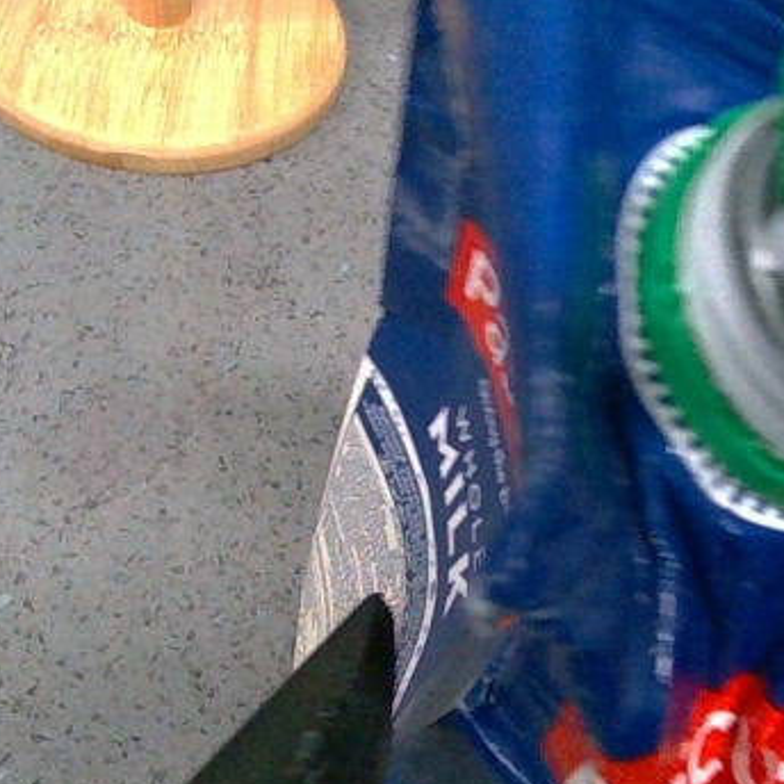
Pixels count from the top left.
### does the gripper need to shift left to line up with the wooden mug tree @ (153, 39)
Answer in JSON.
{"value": true}

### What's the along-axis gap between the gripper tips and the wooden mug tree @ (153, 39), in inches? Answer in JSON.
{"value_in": 10.2}

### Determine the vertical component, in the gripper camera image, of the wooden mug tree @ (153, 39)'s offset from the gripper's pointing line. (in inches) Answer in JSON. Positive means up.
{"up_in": 1.5}

